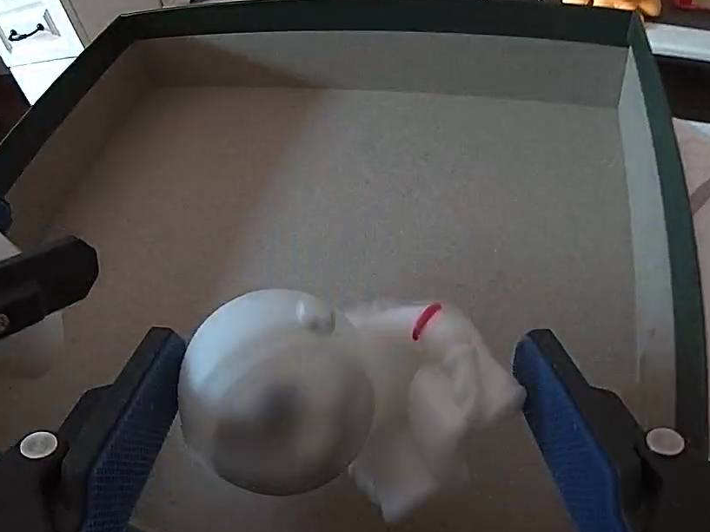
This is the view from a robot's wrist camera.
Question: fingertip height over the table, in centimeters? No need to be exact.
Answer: 5

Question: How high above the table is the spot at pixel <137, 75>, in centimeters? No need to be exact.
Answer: 2

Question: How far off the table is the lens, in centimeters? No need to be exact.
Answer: 16

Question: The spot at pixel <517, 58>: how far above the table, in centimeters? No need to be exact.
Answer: 2

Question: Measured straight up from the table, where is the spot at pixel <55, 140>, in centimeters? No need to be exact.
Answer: 3

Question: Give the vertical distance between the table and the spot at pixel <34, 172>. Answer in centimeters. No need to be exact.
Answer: 3

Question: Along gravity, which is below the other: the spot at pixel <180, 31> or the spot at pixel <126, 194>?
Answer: spot at pixel <126, 194>

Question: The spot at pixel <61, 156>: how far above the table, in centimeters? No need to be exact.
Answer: 2

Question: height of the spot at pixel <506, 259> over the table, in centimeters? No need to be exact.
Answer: 0

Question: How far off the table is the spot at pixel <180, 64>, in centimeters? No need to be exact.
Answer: 2

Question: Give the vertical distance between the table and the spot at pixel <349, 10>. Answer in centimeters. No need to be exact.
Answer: 5

